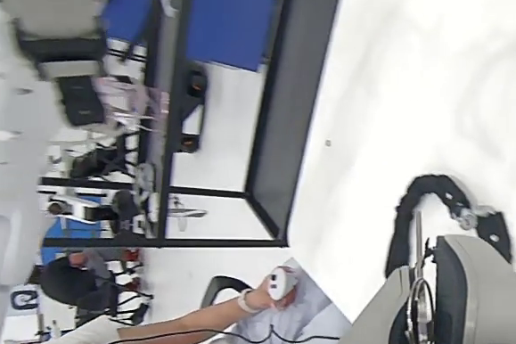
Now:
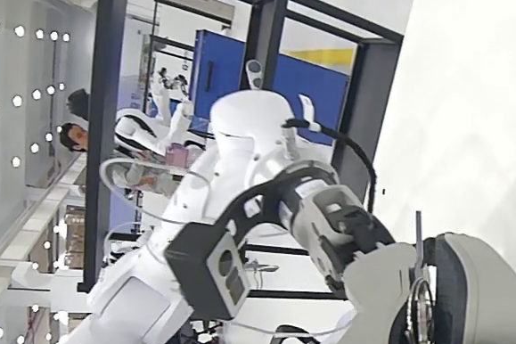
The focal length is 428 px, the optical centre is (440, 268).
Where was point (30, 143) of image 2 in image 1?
out of view
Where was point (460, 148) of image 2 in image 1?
[414, 104]
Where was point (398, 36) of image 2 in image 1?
out of view
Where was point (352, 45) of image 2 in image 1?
out of view
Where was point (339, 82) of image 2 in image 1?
out of view
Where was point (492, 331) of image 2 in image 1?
moved
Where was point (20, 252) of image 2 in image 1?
out of view
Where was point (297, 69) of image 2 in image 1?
out of view
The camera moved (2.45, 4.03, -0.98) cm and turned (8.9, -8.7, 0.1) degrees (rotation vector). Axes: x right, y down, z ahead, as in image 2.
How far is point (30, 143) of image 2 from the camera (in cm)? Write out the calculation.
Match in image 1: out of view, so can't triangulate
Depth ~ 514.3 cm
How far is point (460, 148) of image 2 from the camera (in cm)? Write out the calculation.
Match in image 1: (414, 104)
Lens distortion: small
With the camera's turn undone = (414, 104) rotated by (-8.9, 8.7, -0.1) degrees = (479, 176)
Disparity in y = 176 - 148 = 28 px
Pixels from centre = 176 - 268 = -92 px
Depth = (focal length * move down - pixels from centre * move ahead) / disparity = (428 * 4.03 - (-92) * (-0.98)) / 28 = (1724.84 - 90.16) / 28 = 1634.68 / 28 = 58.4 cm
